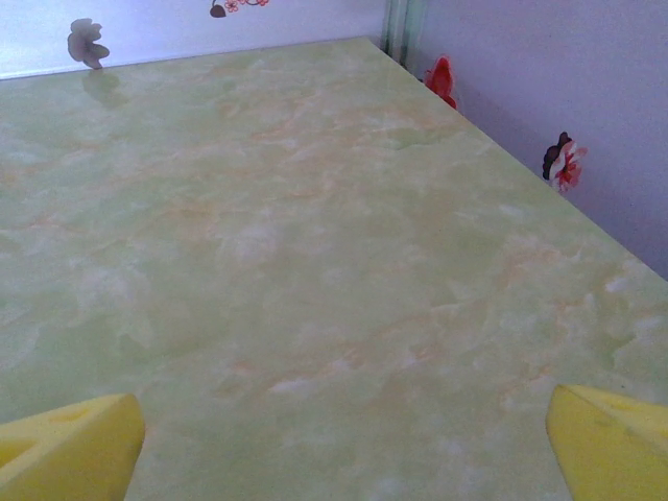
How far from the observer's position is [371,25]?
46.0 centimetres

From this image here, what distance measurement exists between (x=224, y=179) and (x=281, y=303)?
0.361 feet

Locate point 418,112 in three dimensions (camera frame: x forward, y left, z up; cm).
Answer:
(34.1, -6.8, 11.7)

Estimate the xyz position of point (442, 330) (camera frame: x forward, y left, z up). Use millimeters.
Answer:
(193, -50, -37)

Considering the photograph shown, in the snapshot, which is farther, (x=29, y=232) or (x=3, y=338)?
(x=29, y=232)

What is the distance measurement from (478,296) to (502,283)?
1.8 centimetres

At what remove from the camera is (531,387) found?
174 mm

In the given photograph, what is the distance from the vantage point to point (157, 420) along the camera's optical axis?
6.26 inches

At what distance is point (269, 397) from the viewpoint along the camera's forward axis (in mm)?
167

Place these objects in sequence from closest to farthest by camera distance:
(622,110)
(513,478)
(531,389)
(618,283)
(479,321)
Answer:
(513,478) < (531,389) < (479,321) < (618,283) < (622,110)

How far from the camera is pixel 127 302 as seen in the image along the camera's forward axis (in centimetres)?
19.7

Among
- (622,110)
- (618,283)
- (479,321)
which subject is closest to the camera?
(479,321)

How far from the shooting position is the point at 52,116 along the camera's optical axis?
317 millimetres

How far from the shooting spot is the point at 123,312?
193 millimetres

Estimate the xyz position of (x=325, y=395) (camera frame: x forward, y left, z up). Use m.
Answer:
(0.169, 0.005, -0.060)

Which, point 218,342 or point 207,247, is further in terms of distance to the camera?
point 207,247

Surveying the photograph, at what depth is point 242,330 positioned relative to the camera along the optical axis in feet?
0.619

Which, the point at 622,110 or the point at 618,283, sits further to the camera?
the point at 622,110

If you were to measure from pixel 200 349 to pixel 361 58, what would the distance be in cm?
34.7

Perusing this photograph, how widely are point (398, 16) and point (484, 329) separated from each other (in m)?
0.391

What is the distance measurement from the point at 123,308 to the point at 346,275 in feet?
0.362

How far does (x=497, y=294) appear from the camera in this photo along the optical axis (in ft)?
0.686

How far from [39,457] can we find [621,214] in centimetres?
34.0
